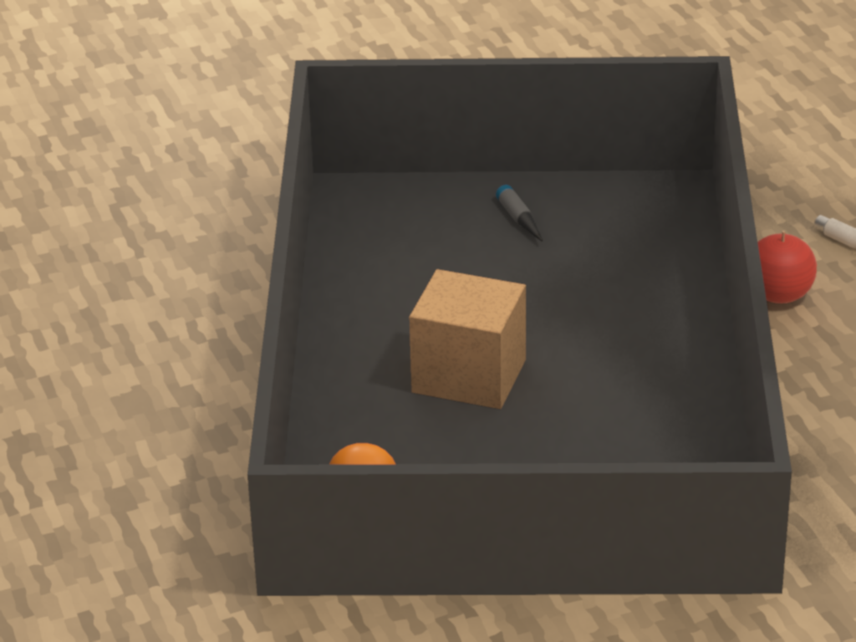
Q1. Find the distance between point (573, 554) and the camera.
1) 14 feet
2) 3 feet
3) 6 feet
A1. 3

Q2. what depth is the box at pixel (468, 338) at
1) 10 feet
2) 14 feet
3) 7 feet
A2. 3

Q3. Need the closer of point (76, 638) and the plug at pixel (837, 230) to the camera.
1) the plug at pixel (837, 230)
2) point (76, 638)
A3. 2

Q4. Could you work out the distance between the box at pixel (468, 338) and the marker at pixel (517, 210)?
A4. 1 foot

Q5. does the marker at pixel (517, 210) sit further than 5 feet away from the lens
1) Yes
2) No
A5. 1

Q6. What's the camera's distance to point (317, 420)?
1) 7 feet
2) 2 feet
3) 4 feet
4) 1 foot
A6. 1

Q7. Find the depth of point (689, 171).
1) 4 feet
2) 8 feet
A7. 2

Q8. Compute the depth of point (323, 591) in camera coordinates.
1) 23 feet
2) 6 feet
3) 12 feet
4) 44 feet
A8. 2

